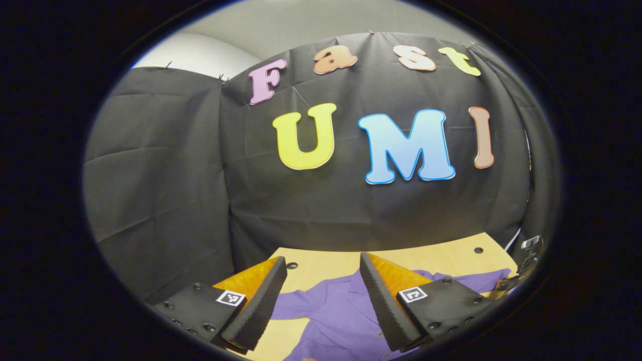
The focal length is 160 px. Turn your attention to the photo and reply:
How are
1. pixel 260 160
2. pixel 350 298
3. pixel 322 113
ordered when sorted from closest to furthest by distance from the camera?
1. pixel 350 298
2. pixel 322 113
3. pixel 260 160

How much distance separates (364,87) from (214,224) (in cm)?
127.3

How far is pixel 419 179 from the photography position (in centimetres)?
57.5

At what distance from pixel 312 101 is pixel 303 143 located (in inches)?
9.46

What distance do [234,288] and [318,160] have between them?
25.75 inches

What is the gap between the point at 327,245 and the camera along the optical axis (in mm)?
761

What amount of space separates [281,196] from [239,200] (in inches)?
14.05

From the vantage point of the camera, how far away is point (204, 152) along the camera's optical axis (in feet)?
2.868

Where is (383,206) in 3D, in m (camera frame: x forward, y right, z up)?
(0.641, 0.272, -0.102)

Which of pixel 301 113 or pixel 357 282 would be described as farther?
pixel 301 113

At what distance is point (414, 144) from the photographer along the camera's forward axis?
1.797ft

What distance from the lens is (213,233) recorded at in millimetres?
885

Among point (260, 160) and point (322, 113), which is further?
point (260, 160)

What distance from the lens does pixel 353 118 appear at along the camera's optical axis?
60.8 cm

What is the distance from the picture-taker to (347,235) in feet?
2.354

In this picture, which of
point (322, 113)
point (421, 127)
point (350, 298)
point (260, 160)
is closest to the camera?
point (350, 298)

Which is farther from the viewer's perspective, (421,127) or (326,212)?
(326,212)

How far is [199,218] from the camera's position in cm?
79.9

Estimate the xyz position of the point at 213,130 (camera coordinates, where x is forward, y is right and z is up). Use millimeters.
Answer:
(939, -793, 467)

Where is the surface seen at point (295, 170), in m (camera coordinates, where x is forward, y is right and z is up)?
(0.737, -0.114, 0.079)

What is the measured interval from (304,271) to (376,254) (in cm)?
34.9

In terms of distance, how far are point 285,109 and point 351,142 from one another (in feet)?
1.360

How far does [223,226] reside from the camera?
989 millimetres
